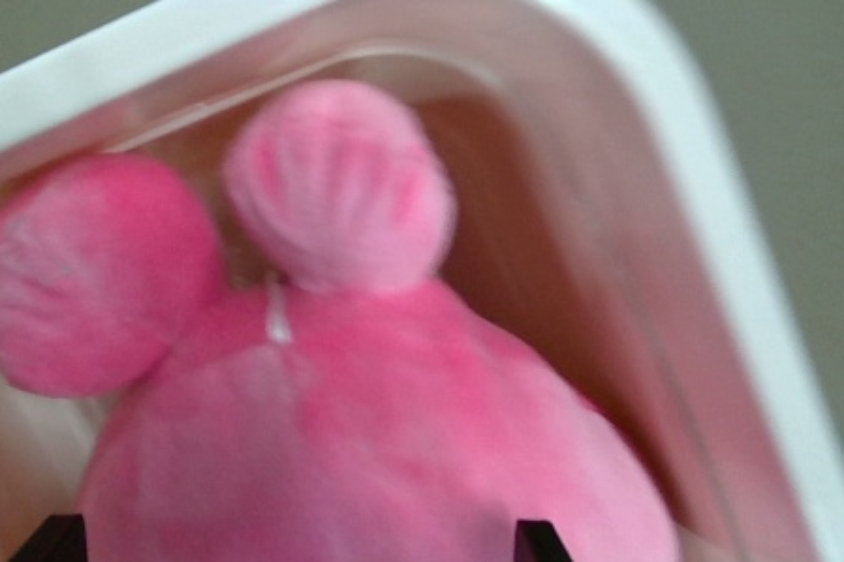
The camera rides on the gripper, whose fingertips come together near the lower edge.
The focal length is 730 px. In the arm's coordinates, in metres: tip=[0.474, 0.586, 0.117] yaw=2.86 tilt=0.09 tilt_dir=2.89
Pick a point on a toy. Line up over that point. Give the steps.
Toy: at (328, 444)
Where the gripper would land: (308, 538)
Error right in the picture ~ 0.006 m
Error up in the picture ~ 0.020 m
Picture right, in the arm's axes = (cos(yaw), sin(yaw)) = (cos(2.86), sin(2.86)) = (-0.961, 0.278)
Picture up, in the arm's axes = (-sin(yaw), cos(yaw)) = (-0.278, -0.961)
Move = error right * picture right + error up * picture up = 0.006 * (-0.961, 0.278) + 0.020 * (-0.278, -0.961) = (-0.011, -0.018) m
Target = tip + move = (0.474, 0.586) + (-0.011, -0.018) = (0.463, 0.568) m
Distance to move = sqrt((-0.011)**2 + (-0.018)**2) = 0.021 m
Lined up before moving (within 0.02 m)? 0.021 >= 0.02, so no
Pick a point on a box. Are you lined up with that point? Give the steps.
Box: at (608, 241)
Where the gripper would land: (308, 538)
Error right in the picture ~ 0.087 m
Error up in the picture ~ 0.063 m
Picture right, in the arm's axes = (cos(yaw), sin(yaw)) = (cos(2.86), sin(2.86)) = (-0.961, 0.278)
Picture up, in the arm's axes = (-sin(yaw), cos(yaw)) = (-0.278, -0.961)
Move = error right * picture right + error up * picture up = 0.087 * (-0.961, 0.278) + 0.063 * (-0.278, -0.961) = (-0.101, -0.036) m
Target = tip + move = (0.474, 0.586) + (-0.101, -0.036) = (0.373, 0.550) m
Distance to move = sqrt((-0.101)**2 + (-0.036)**2) = 0.107 m
Lined up (within 0.02 m)? 0.107 >= 0.02, so no
